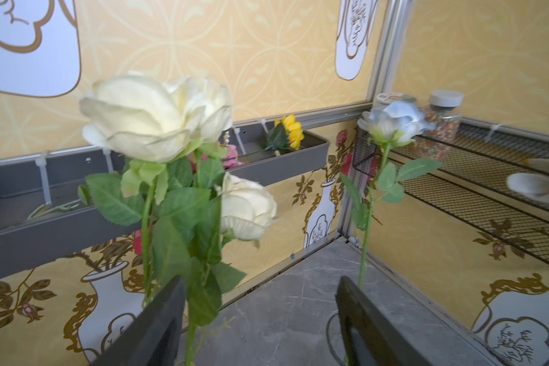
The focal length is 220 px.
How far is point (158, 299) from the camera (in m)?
0.080
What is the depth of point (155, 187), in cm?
17.9
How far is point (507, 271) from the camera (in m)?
0.454
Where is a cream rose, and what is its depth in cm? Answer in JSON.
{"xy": [248, 205], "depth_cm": 20.1}
